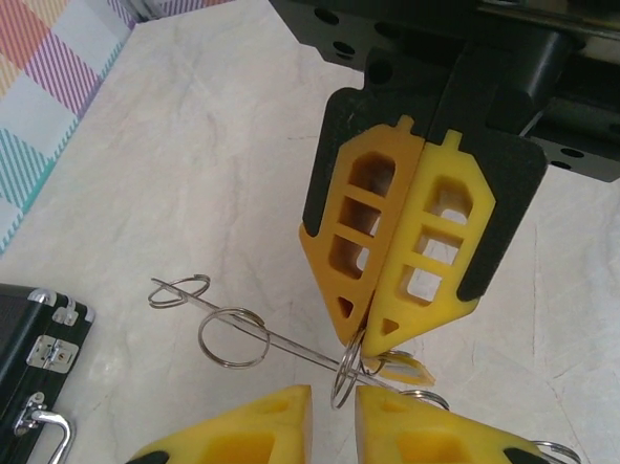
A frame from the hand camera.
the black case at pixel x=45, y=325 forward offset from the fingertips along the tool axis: 230 mm
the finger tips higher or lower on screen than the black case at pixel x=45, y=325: lower
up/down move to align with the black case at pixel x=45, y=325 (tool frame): 145 mm down
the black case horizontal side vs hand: left
